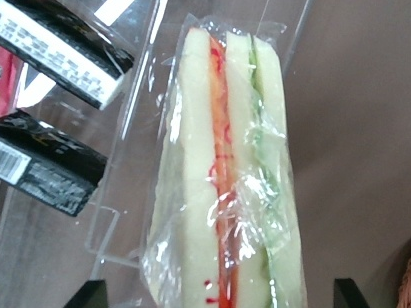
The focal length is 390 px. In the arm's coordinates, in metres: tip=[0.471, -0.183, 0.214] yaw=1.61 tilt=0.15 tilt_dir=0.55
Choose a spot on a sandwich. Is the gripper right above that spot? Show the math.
Sandwich: at (229, 210)
Spot straight below the gripper: (223, 282)
Offset right in the picture ≈ 0.003 m
Offset up in the picture ≈ 0.032 m
Picture right, in the arm's axes = (cos(yaw), sin(yaw)) = (cos(1.61), sin(1.61)) = (-0.039, 0.999)
Picture up, in the arm's axes = (-sin(yaw), cos(yaw)) = (-0.999, -0.039)
Move = offset right × picture right + offset up × picture up = 0.003 × (-0.039, 0.999) + 0.032 × (-0.999, -0.039) = (-0.032, 0.002) m
Goal = tip + move = (0.471, -0.183) + (-0.032, 0.002) = (0.439, -0.181) m
Length of the move = √((-0.032)² + 0.002²) = 0.032 m
Lined up (within 0.02 m)? 0.032 ≥ 0.02, so no
